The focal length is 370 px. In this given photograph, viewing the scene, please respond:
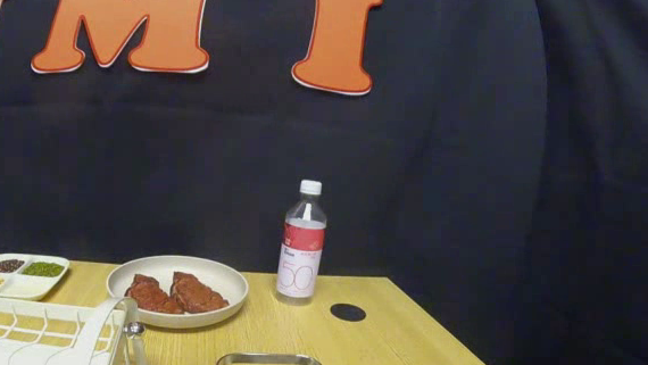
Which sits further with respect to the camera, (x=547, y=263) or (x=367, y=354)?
(x=547, y=263)

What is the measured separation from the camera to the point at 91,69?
1.804 feet

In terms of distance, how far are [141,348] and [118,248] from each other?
16.27 inches

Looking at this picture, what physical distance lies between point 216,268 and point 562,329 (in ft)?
2.107

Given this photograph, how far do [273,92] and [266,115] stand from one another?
0.157 ft

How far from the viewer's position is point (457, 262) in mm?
730

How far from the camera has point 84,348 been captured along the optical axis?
0.422 feet

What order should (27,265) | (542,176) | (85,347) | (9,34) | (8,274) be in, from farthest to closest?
1. (542,176)
2. (9,34)
3. (27,265)
4. (8,274)
5. (85,347)

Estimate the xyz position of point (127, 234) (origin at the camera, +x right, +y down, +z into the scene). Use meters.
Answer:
(-0.348, 0.098, 0.593)

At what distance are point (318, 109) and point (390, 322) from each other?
1.354 feet

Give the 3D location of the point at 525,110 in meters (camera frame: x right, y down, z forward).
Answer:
(0.448, -0.201, 0.726)

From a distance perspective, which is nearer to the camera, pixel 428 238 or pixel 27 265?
pixel 27 265

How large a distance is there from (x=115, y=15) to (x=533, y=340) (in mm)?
1048

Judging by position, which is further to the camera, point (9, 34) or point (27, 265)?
point (9, 34)

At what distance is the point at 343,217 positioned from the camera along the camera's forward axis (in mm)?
678

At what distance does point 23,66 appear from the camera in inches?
20.25

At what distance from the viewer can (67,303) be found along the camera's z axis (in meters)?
0.365

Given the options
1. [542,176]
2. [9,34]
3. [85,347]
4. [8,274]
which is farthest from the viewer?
[542,176]

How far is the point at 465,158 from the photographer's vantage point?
70.5cm

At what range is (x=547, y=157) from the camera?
71.2cm

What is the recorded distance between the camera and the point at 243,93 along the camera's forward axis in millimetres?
615

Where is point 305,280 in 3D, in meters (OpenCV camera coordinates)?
(-0.023, 0.150, 0.486)

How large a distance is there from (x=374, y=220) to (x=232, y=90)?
1.205ft
